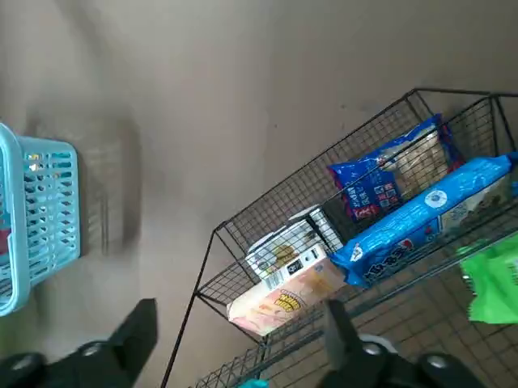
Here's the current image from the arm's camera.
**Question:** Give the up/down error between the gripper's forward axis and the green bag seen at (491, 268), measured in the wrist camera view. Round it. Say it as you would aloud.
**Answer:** up: one centimetre

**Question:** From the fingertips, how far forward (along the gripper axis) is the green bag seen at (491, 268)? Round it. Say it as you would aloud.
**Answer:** three centimetres

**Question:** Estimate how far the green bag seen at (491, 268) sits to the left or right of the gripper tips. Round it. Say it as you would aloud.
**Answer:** right: fourteen centimetres

